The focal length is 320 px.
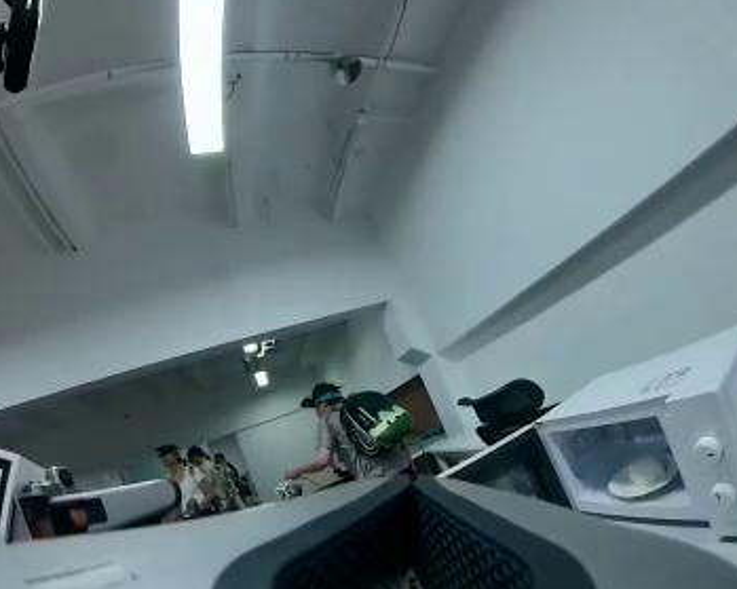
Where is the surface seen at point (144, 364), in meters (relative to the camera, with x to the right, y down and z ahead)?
(-1.733, 0.496, 2.228)

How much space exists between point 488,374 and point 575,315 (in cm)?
102.0

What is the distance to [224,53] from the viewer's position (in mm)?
1326

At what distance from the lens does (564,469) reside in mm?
551

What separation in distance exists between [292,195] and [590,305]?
2694 mm

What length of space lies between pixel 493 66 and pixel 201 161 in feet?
7.235

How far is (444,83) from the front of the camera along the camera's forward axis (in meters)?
1.916

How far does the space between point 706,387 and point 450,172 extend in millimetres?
2074

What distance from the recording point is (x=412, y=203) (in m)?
2.589

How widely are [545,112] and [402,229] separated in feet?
5.388

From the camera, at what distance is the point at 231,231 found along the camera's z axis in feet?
9.593

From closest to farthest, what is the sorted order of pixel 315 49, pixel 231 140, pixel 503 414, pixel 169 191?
pixel 503 414, pixel 315 49, pixel 231 140, pixel 169 191

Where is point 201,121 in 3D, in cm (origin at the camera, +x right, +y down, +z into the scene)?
(-90.3, -91.8, 155.5)

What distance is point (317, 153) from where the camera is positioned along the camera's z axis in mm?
2683

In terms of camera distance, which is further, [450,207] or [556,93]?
[450,207]

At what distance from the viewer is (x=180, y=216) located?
111.94 inches

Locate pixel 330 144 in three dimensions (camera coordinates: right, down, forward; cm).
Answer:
(-34.4, -127.1, 263.2)

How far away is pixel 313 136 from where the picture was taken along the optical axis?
250.1 cm

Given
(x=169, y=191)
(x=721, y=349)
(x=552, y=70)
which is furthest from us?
(x=169, y=191)

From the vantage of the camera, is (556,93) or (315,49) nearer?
(556,93)

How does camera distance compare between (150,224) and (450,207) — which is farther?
(150,224)

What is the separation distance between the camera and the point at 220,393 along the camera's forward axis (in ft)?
16.747

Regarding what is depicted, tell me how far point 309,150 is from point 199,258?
131.4 cm
